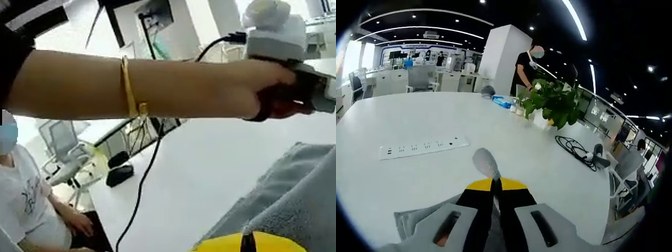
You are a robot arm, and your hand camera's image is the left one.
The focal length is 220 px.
What distance is pixel 141,225 from the camera at?
Answer: 417 mm
Identify the one closer to the camera: pixel 138,221 or pixel 208,16.
Answer: pixel 138,221
distance from camera to pixel 78,156?
Answer: 2556 mm
Estimate the distance from the camera to pixel 271,169.
Answer: 379 mm
What distance is pixel 83,240 from the camera at?
Answer: 778 mm
What's the distance to pixel 133,68 from the camera position?
Answer: 198 mm
So how far is pixel 138,221 from pixel 78,156?
Answer: 2371 mm
